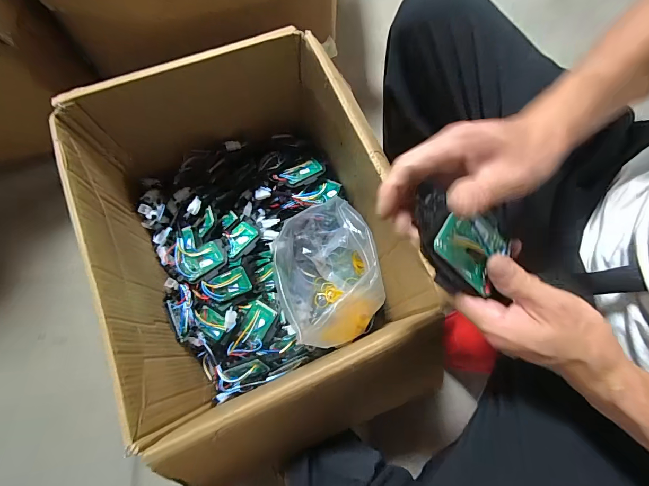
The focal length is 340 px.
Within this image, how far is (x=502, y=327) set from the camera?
271 millimetres

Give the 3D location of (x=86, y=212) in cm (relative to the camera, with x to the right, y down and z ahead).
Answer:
(-33.7, -4.4, 48.6)

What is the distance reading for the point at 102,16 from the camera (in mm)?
651

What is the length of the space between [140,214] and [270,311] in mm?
315

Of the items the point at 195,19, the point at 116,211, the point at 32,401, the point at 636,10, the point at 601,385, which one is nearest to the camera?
the point at 601,385

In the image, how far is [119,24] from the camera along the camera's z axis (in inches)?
26.32

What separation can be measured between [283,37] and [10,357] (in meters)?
0.939

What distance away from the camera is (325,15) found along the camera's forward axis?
786 mm

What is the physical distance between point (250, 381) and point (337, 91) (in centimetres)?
53.3

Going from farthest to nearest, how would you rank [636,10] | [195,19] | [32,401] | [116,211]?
[32,401]
[195,19]
[116,211]
[636,10]

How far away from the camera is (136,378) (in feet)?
1.446

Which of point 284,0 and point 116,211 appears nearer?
point 116,211

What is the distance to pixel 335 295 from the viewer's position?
0.677 meters

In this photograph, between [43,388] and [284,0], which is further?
[43,388]

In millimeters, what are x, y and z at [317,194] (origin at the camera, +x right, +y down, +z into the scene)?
(-14, -101, 715)

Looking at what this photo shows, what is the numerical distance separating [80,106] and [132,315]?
0.324m

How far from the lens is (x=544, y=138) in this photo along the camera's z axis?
0.256 m

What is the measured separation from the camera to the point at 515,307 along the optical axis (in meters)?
0.282

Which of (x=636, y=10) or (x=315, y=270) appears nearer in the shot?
(x=636, y=10)

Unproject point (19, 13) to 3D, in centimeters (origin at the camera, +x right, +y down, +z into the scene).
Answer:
(-53.2, -40.1, 59.9)

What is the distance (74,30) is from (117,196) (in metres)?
0.371

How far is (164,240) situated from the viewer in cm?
68.4

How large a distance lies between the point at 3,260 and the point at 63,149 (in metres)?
0.574
